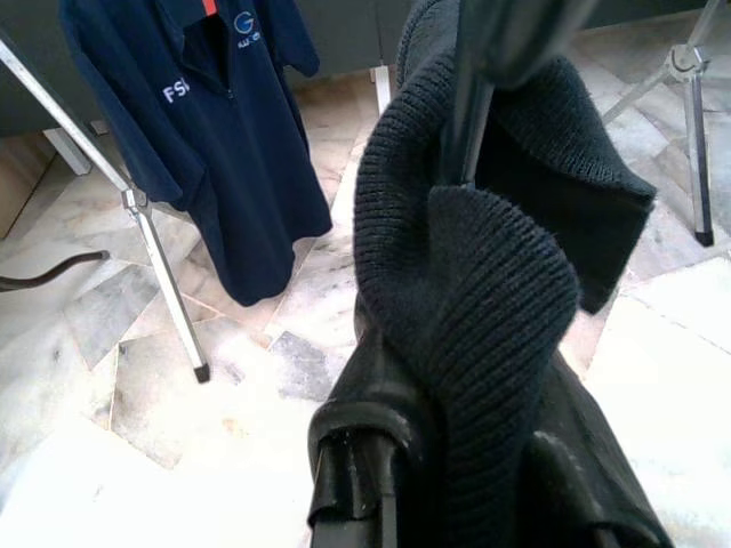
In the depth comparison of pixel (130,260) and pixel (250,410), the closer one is pixel (250,410).
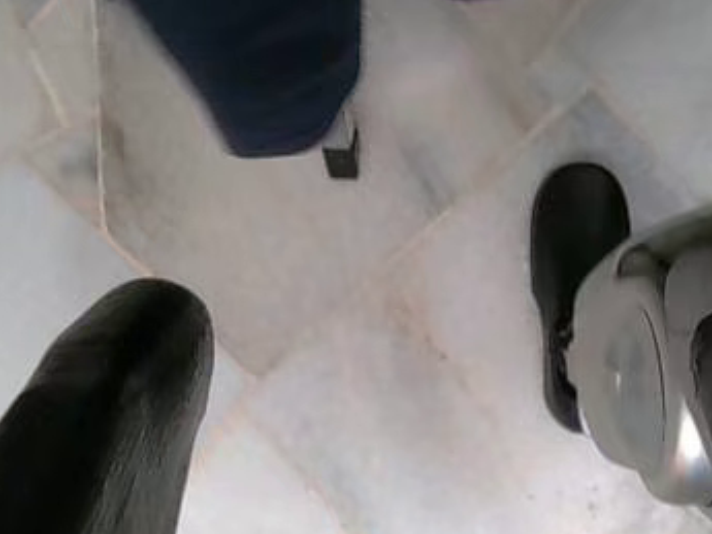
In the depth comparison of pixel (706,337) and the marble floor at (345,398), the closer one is pixel (706,337).
